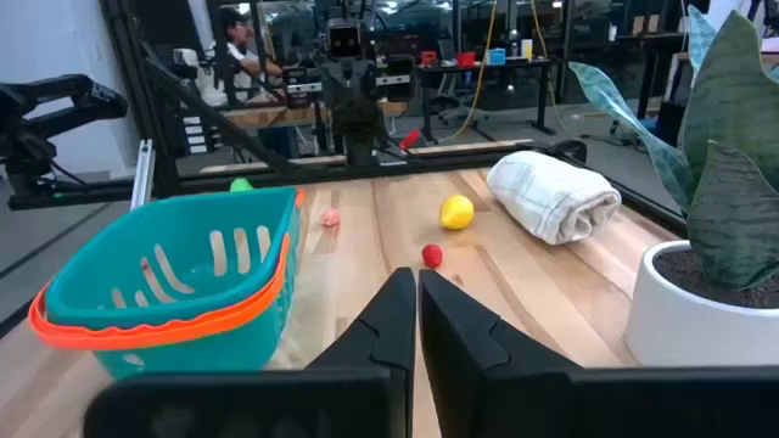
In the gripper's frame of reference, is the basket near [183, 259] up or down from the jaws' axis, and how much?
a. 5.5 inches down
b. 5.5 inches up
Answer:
a.
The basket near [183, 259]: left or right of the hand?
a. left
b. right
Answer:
a.
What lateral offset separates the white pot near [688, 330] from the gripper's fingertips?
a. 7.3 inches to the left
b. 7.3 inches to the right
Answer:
b.
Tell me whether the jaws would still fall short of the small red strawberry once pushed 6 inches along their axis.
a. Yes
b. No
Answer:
a.
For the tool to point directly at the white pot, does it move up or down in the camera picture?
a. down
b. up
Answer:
a.
